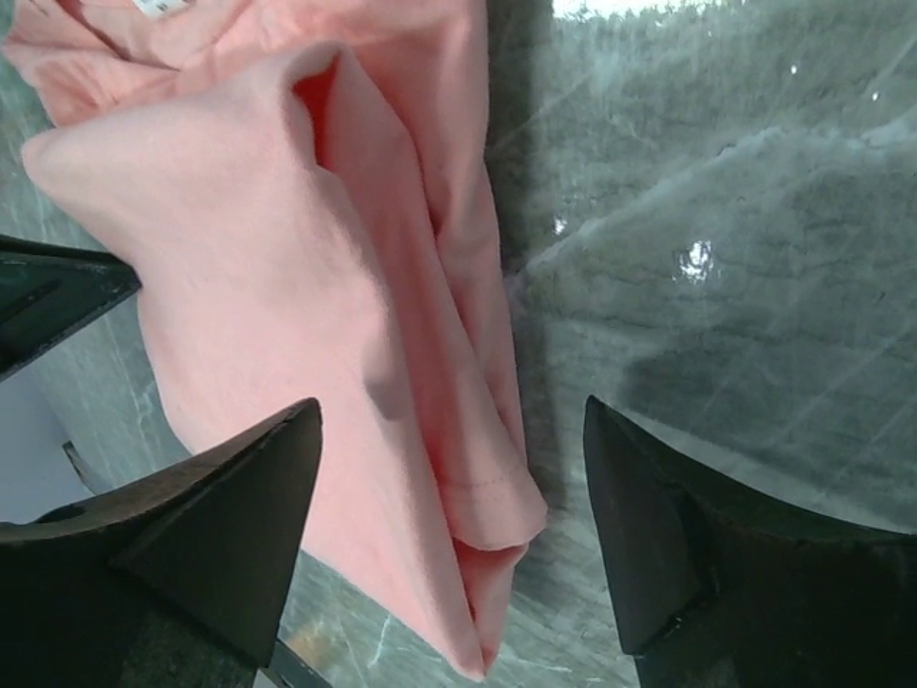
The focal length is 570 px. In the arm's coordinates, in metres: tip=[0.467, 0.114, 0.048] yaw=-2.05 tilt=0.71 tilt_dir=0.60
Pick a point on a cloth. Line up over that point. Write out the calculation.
Cloth: pixel (275, 156)
Going straight down, the gripper lands at: (470, 394)
Error right in the image ≈ -0.032 m
Error up in the image ≈ 0.066 m
Image right, in the arm's axes = (cos(yaw), sin(yaw)) = (cos(-2.05), sin(-2.05)) = (-0.461, -0.887)
Image up, in the arm's axes = (-sin(yaw), cos(yaw)) = (0.887, -0.461)
Move = error right × image right + error up × image up = -0.032 × (-0.461, -0.887) + 0.066 × (0.887, -0.461) = (0.073, -0.002) m
New position = tip + move = (0.467, 0.114) + (0.073, -0.002) = (0.540, 0.112) m
Length of the move = √(0.073² + (-0.002)²) = 0.073 m
Lined up to begin with (within 0.02 m)? 0.073 ≥ 0.02, so no
